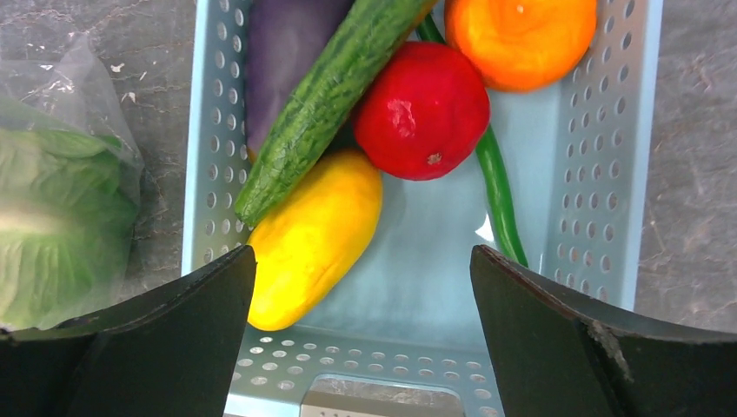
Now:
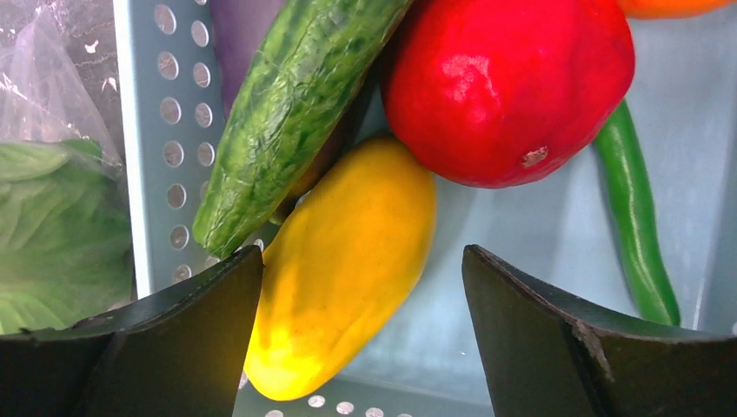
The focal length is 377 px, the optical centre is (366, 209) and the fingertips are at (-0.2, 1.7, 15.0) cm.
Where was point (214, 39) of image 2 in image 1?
[245, 74]
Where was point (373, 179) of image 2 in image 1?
[345, 173]
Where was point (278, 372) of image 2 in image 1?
[272, 302]
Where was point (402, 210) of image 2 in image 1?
[363, 193]
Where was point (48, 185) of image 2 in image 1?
[89, 164]
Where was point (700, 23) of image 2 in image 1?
[534, 99]
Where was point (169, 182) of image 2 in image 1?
[210, 162]
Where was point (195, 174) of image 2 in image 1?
[223, 159]
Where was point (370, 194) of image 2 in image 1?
[342, 181]
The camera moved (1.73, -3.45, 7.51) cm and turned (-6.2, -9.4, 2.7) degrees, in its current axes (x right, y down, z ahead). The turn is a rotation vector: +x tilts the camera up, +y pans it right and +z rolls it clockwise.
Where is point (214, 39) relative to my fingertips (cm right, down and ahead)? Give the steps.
In image 1: (245, 74)
Lens distortion: small
With the camera's turn undone = (245, 74) rotated by (6.2, 9.4, -2.7) degrees = (300, 37)
Parallax in x = 300 - 214 = 86 px
Pixels from centre = 300 - 366 = -66 px
Depth = (focal length * move right - pixels from centre * move ahead) / parallax = (377 * 1.73 - (-66) * 7.51) / 86 = (652.21 - (-495.66)) / 86 = 1147.87 / 86 = 13.3 cm
Right of the camera = (x - centre x) * depth / focal length = (214 - 366) * 13.3 / 377 = -5.4 cm
Down from the camera = (y - centre y) * depth / focal length = (39 - 209) * 13.3 / 377 = -6.0 cm
From the fingertips = (right, down, depth) - fingertips = (-5.4, -6.0, 13.3) - (-0.2, 1.7, 15.0) = (-5.2, -7.7, -1.7) cm
Would closing now pinch that exact spot? no
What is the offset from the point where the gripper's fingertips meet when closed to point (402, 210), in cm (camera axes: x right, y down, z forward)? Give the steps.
In image 1: (363, 193)
Lens distortion: small
With the camera's turn undone = (363, 193) rotated by (6.2, 9.4, -2.7) degrees = (424, 150)
Parallax in y = 150 - 210 = -60 px
Pixels from centre = 150 - 209 = -59 px
Depth = (focal length * move down - pixels from centre * move ahead) / parallax = (377 * (-3.45) - (-59) * 7.51) / (-60) = (-1300.65 - (-443.09)) / (-60) = -857.56 / (-60) = 14.3 cm
Right of the camera = (x - centre x) * depth / focal length = (402 - 366) * 14.3 / 377 = 1.4 cm
Down from the camera = (y - centre y) * depth / focal length = (210 - 209) * 14.3 / 377 = 0.0 cm
From the fingertips = (right, down, depth) - fingertips = (1.4, 0.0, 14.3) - (-0.2, 1.7, 15.0) = (1.6, -1.7, -0.7) cm
Would closing now pinch that exact spot? maybe
